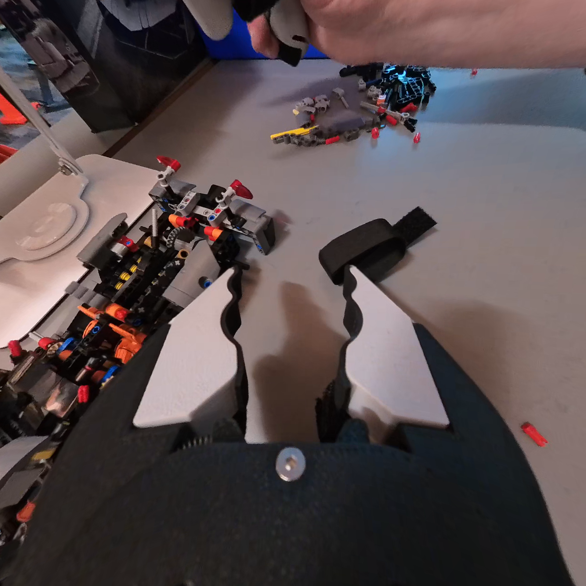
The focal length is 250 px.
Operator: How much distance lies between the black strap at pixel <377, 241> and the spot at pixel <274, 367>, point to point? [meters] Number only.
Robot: 0.107
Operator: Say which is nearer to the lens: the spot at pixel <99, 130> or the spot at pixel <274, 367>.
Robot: spot at pixel <274, 367>
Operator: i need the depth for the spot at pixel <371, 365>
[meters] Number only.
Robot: 0.074
